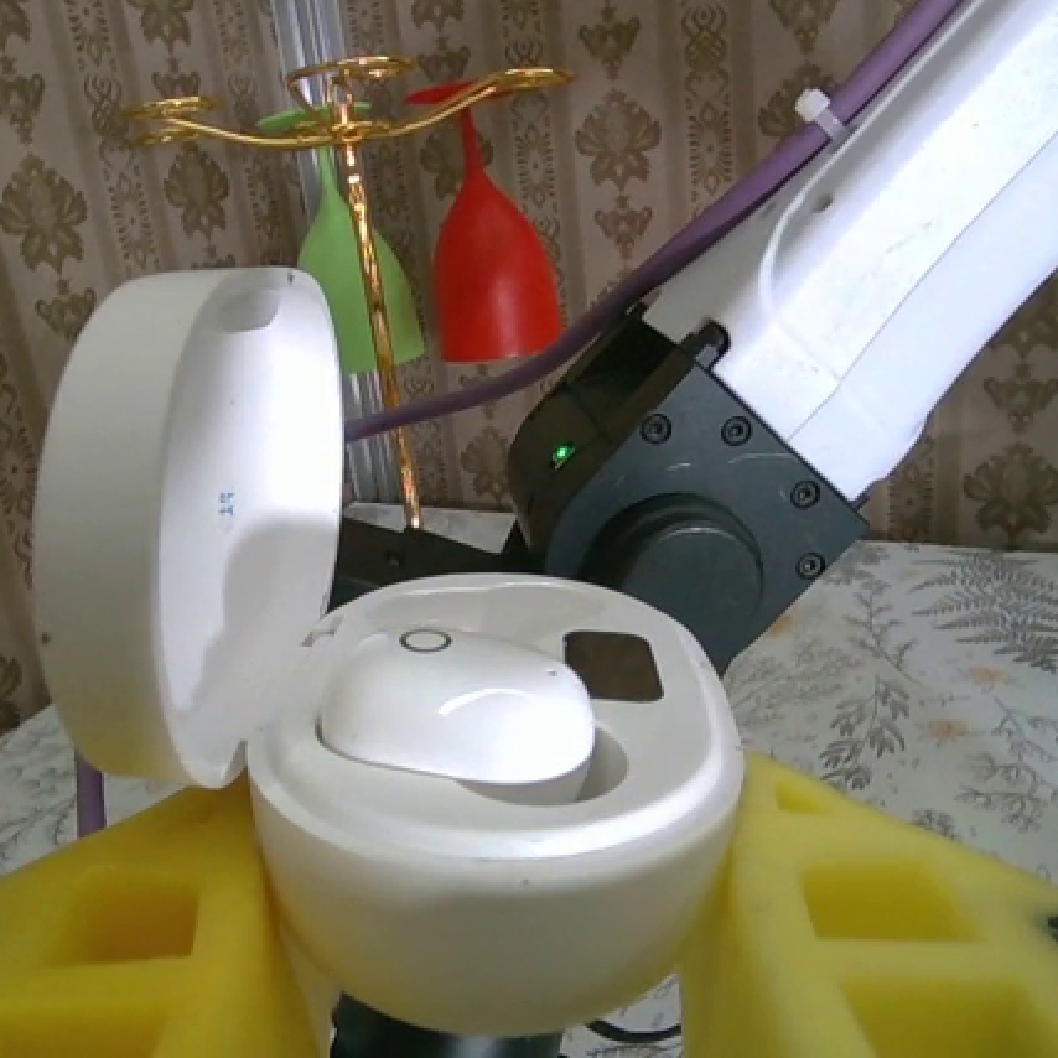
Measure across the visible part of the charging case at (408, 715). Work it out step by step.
True size ≈ 6.0 cm
Edge pixels: (59, 387), (675, 966)
Size in pixels = √((675 - 59)² + (966 - 387)²) = 845 px
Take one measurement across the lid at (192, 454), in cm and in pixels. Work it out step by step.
True size ≈ 3.7 cm
Edge pixels: (163, 779), (209, 271)
Size in pixels = √((209 - 163)² + (779 - 271)²) = 510 px
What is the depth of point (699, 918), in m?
0.072
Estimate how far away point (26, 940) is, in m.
0.061
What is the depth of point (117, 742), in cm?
6.5
